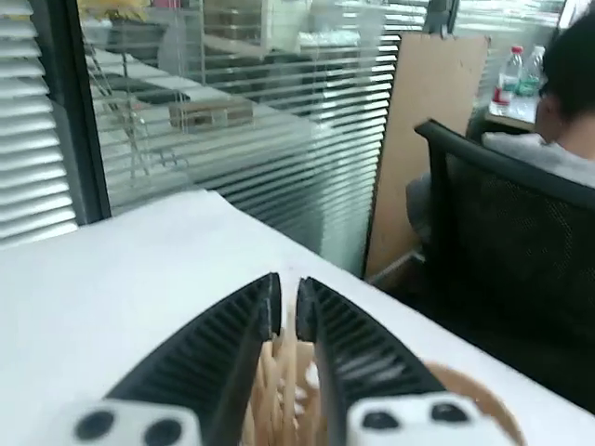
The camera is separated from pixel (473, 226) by 0.587 m.
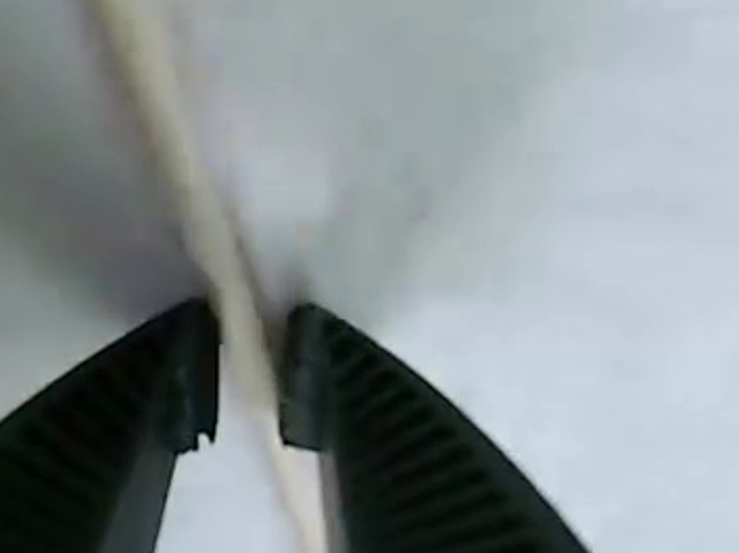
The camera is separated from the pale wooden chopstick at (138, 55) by 0.111 m.
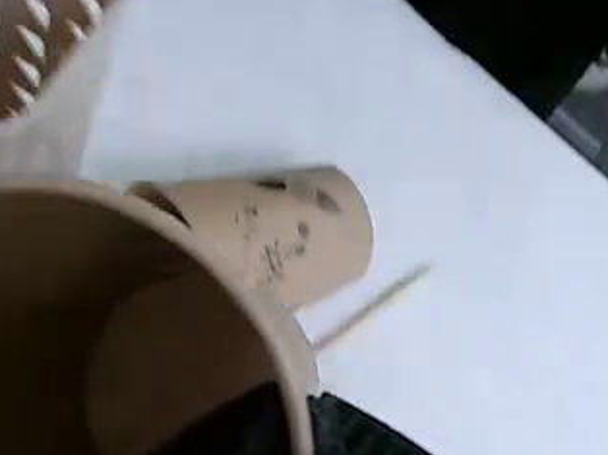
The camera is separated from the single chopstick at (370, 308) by 0.393 m.
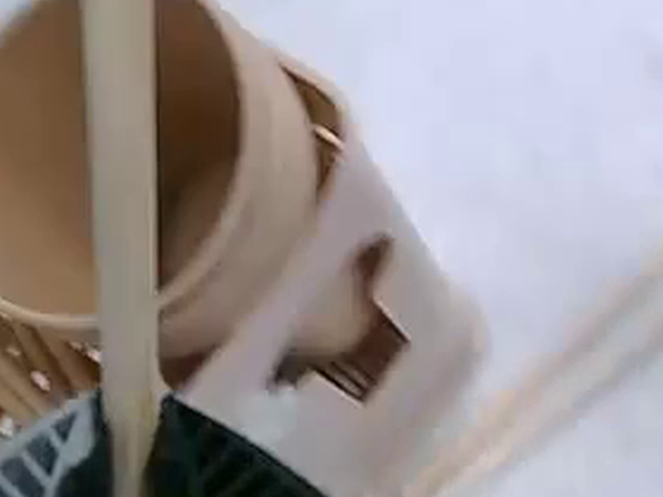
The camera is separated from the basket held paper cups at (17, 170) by 0.237 m.
